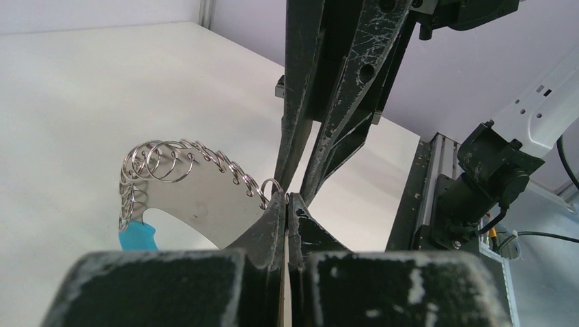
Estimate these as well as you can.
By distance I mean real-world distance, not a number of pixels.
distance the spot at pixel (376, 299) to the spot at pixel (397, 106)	77.4 centimeters
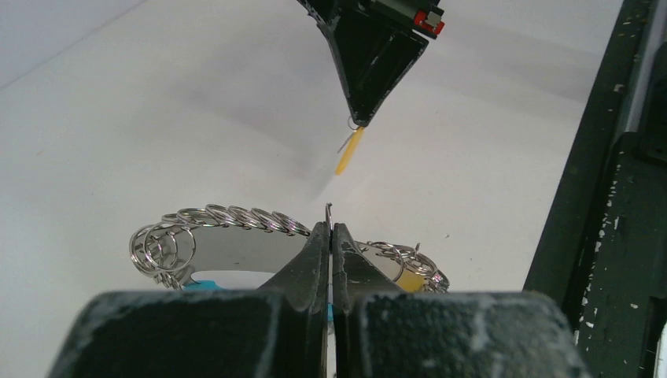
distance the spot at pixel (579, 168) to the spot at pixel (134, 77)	55.5 centimeters
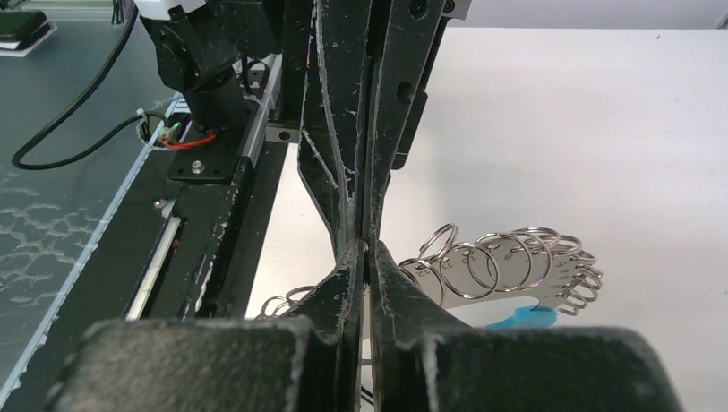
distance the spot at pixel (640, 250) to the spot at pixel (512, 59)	32.2 centimeters
